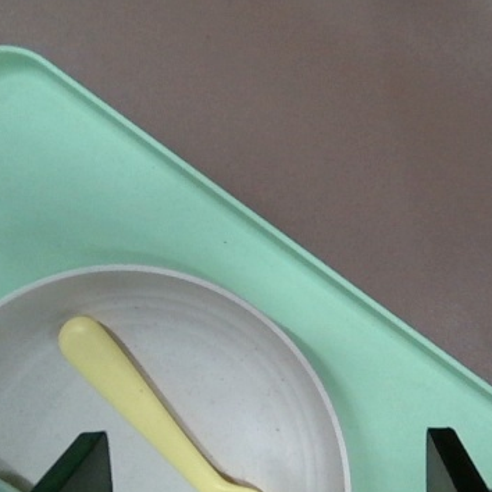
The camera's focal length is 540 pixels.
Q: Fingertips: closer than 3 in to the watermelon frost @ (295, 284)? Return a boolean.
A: I can't spot any watermelon frost.
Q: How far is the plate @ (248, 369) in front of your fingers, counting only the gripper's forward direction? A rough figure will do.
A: Depth-wise, along the approach, the plate @ (248, 369) lies in front of the fingers by 4 in.
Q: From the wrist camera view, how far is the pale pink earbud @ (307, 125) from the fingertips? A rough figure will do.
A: This image doesn't seem to have a pale pink earbud in it.
